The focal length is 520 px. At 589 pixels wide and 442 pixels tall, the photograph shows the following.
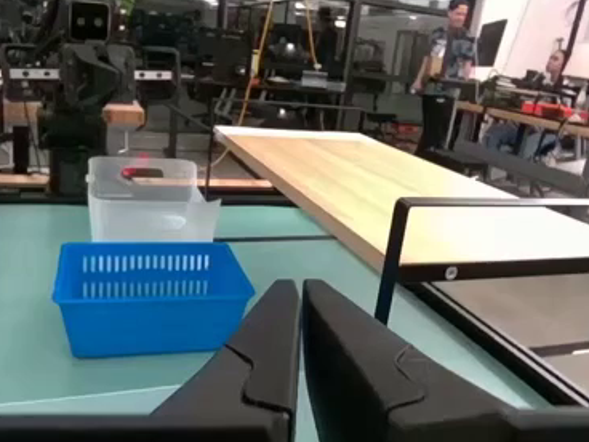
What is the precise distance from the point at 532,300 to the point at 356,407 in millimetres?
2929

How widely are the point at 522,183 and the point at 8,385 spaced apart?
10.084 feet

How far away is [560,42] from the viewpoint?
3.65 meters

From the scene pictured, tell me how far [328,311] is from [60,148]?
70.1 centimetres

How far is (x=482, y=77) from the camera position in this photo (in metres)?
3.62

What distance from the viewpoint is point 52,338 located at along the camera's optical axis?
41.4 cm

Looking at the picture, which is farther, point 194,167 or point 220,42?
point 220,42

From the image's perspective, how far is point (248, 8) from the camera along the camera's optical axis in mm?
4430

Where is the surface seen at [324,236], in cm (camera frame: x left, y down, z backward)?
(-4.1, 2.1, -74.5)

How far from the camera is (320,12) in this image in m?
4.53

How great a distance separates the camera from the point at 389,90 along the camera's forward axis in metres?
4.84

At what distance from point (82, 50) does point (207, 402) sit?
1.840 ft

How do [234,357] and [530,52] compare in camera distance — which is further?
[530,52]

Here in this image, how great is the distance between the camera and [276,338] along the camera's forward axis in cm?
7.7

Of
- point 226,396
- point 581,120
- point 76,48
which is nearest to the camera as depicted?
point 226,396

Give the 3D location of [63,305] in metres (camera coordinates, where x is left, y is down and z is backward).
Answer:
(0.168, 0.061, -0.367)

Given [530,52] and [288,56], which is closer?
[530,52]

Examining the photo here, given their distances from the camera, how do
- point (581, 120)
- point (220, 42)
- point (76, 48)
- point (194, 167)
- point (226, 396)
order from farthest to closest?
point (220, 42)
point (581, 120)
point (194, 167)
point (76, 48)
point (226, 396)

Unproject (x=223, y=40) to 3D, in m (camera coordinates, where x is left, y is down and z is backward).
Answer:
(0.589, -1.477, -4.246)

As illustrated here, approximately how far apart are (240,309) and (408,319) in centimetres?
19.9

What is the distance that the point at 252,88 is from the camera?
14.321ft

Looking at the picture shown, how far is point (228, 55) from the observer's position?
4279 mm

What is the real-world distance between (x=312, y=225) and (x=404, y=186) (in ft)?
1.17
